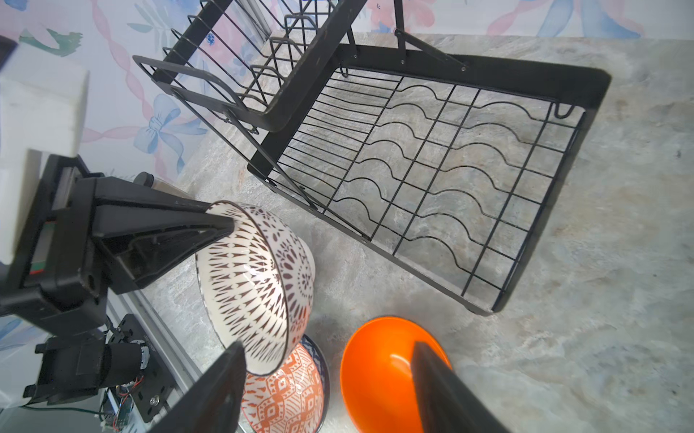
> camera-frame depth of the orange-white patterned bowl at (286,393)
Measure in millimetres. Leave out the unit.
307
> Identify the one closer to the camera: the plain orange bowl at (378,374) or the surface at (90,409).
plain orange bowl at (378,374)
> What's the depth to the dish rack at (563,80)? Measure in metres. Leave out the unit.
0.296
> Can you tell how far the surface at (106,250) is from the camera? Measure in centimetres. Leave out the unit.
13.9
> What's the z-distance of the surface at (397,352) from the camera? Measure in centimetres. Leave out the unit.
27.9
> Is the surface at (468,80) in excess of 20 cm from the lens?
yes
